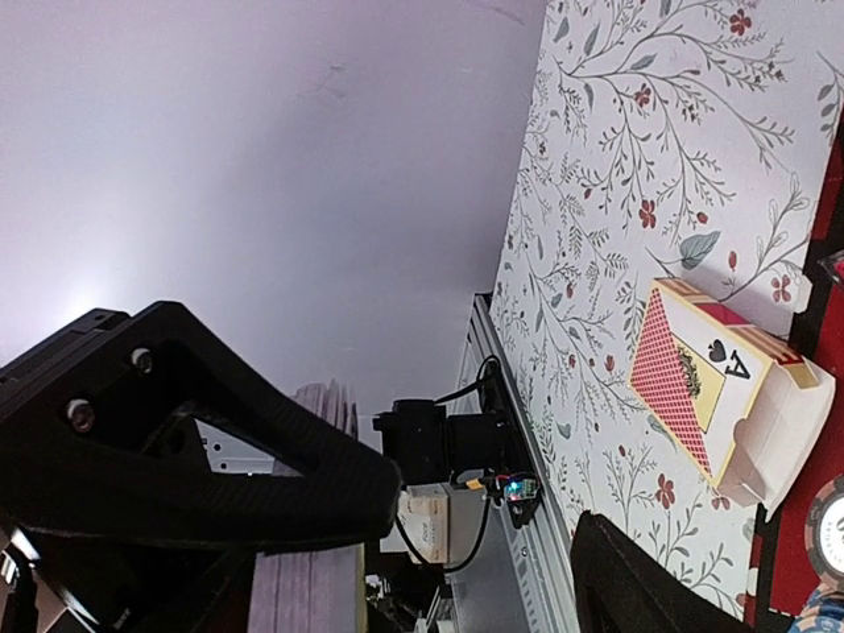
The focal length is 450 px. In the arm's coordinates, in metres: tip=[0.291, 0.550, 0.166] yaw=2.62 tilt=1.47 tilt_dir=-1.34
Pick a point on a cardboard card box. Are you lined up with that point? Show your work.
Cardboard card box: at (733, 394)
Spot straight below the gripper: (809, 473)
Offset right in the image ~ -0.025 m
Offset up in the image ~ 0.036 m
Image right, in the arm's axes = (cos(yaw), sin(yaw)) = (cos(2.62), sin(2.62)) = (-0.867, 0.498)
Image up, in the arm's axes = (-sin(yaw), cos(yaw)) = (-0.498, -0.867)
Move = offset right * image right + offset up * image up = -0.025 * (-0.867, 0.498) + 0.036 * (-0.498, -0.867) = (0.004, -0.044) m
Goal = tip + move = (0.291, 0.550) + (0.004, -0.044) = (0.295, 0.506) m
Distance to move = sqrt(0.004**2 + (-0.044)**2) = 0.044 m
Lined up (within 0.02 m)? 0.044 >= 0.02, so no
